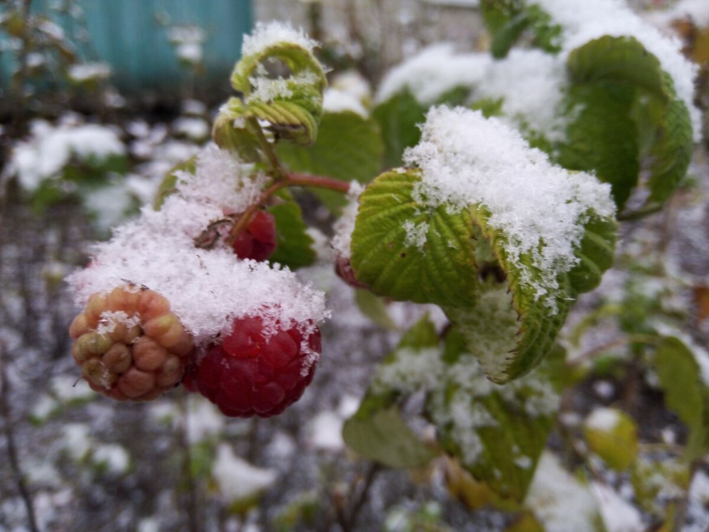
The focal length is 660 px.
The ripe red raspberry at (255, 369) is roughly 2.0 centimetres across.
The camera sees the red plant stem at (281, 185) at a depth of 11.0 centimetres.
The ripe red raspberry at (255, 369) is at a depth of 9.5 centimetres.
